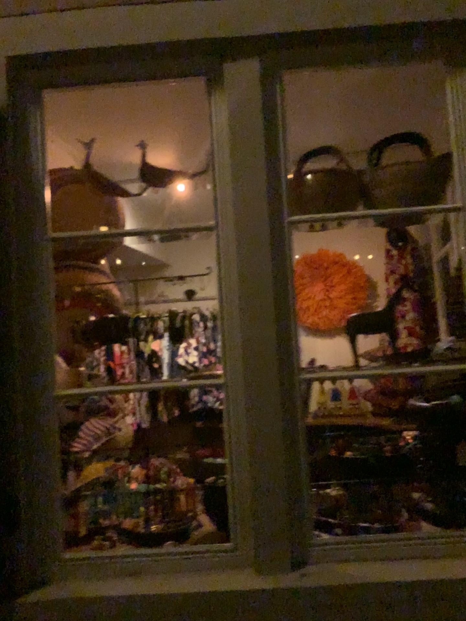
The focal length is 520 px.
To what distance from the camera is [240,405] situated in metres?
1.49

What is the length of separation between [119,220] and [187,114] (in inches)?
24.9

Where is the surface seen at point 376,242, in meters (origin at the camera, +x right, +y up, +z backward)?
(1.09, 0.46, -3.94)

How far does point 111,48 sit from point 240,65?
1.27ft

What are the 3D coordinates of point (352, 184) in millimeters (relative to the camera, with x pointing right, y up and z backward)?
(373, 371, -1621)

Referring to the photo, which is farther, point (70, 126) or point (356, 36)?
point (70, 126)

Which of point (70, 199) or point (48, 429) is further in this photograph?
point (70, 199)

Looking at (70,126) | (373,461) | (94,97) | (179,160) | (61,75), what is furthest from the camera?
(179,160)

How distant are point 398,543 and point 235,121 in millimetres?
1312

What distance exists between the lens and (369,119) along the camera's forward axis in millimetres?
2566

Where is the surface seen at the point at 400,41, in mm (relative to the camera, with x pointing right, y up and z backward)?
(499, 777, -1545)

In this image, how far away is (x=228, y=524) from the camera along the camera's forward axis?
1.63 m

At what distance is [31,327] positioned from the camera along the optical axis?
1.54 m

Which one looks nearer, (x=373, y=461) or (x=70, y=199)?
(x=373, y=461)

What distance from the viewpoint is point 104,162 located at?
9.82ft

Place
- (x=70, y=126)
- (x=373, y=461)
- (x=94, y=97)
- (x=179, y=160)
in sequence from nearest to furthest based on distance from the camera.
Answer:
1. (x=373, y=461)
2. (x=94, y=97)
3. (x=70, y=126)
4. (x=179, y=160)

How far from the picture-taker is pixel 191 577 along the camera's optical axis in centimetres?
145

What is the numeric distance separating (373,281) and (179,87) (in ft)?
7.84

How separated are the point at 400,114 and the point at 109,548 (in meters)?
2.24

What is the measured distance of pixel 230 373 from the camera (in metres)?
1.51

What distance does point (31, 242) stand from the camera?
1.55 meters

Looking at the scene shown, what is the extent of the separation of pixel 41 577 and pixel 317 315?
3.25 m

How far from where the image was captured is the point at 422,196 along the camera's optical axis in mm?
1581
